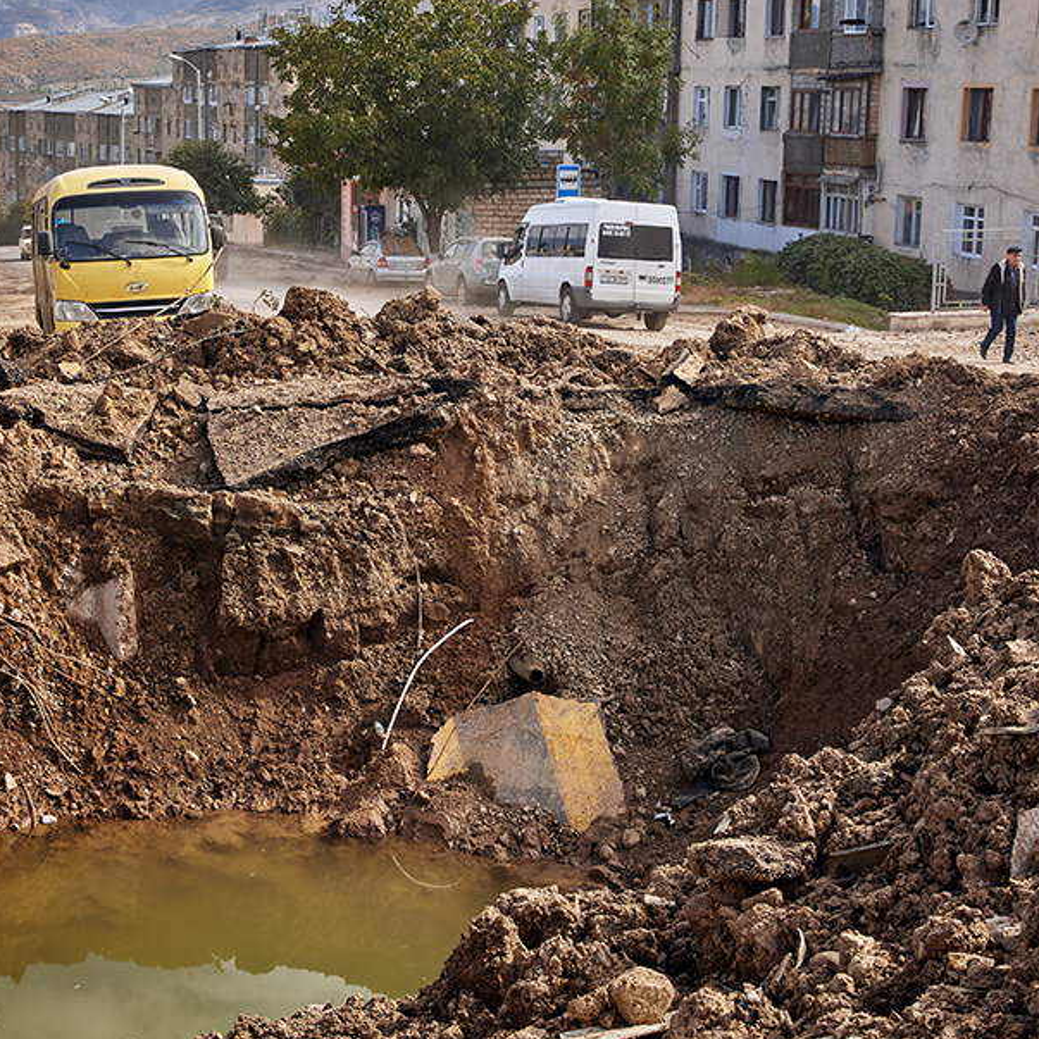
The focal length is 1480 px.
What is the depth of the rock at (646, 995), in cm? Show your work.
Edge pixels: (608, 995), (676, 995)
Actual span ≈ 25.5 cm
Apparent span = 676 − 608 = 68 px
Depth = focal length × actual span ÷ apparent span = 1480 × 25.5 ÷ 68 = 555.0 cm
